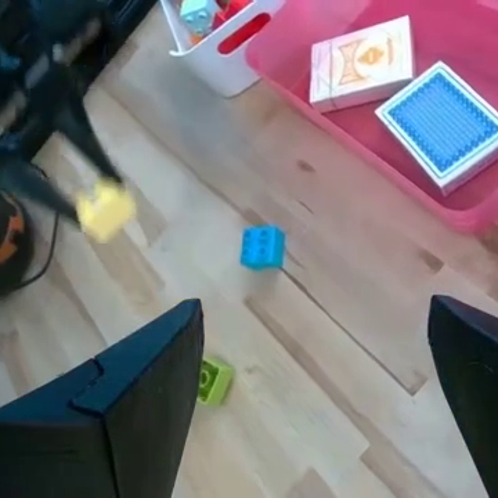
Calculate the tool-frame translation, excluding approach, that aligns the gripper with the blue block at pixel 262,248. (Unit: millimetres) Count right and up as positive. -29, -80
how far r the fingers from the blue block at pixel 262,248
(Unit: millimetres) 273
